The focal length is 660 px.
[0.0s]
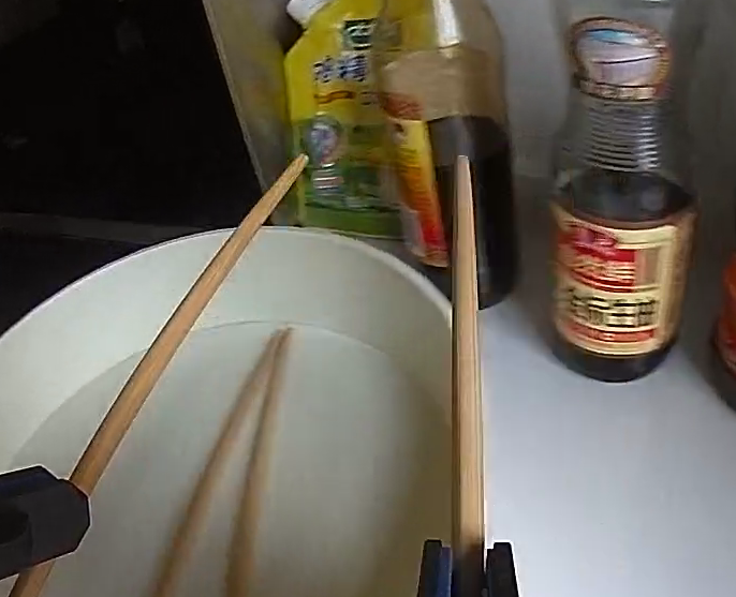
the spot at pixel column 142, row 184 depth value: 498 mm
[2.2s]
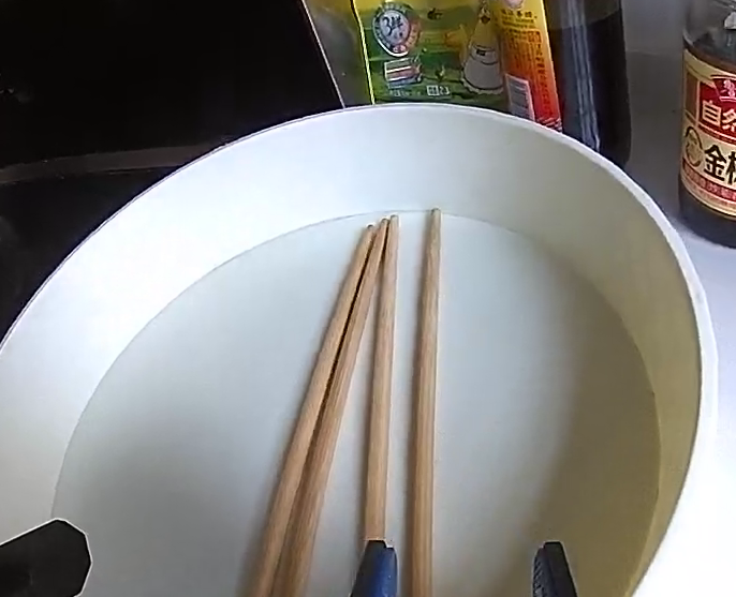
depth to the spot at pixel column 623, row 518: 191 mm
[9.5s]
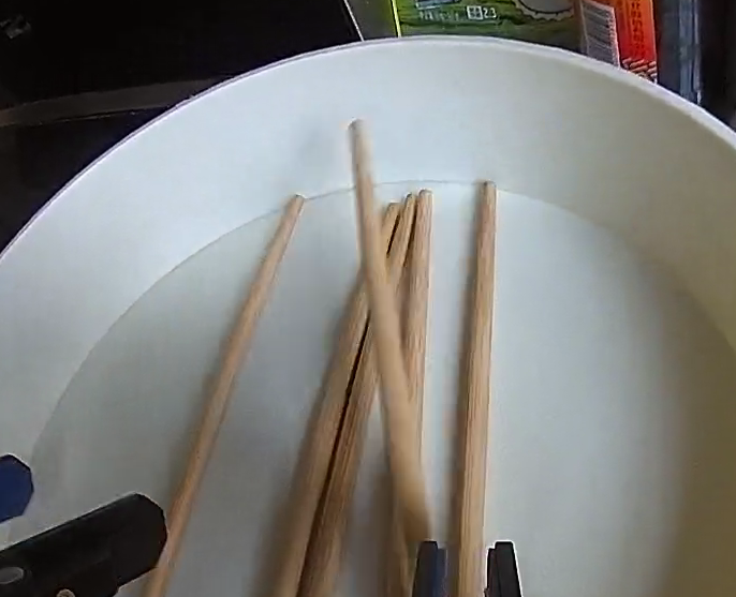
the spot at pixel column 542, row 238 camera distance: 204 mm
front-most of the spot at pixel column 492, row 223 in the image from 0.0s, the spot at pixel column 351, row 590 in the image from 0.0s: the spot at pixel column 351, row 590 in the image from 0.0s
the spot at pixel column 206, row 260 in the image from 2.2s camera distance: 339 mm
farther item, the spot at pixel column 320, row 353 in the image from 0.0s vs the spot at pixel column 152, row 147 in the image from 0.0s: the spot at pixel column 152, row 147 in the image from 0.0s
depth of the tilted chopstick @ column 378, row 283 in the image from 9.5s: 205 mm
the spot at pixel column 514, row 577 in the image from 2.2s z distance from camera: 189 mm
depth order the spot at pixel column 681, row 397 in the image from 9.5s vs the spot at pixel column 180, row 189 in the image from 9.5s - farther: the spot at pixel column 180, row 189 in the image from 9.5s
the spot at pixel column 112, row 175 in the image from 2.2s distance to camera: 540 mm
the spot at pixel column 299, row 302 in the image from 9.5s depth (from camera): 224 mm
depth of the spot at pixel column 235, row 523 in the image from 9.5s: 185 mm
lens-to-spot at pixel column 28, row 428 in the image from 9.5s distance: 234 mm
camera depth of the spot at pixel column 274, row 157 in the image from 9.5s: 239 mm
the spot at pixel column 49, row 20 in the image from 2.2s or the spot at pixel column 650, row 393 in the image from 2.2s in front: the spot at pixel column 650, row 393 in the image from 2.2s
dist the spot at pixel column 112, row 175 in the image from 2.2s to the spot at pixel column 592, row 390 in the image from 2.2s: 460 mm
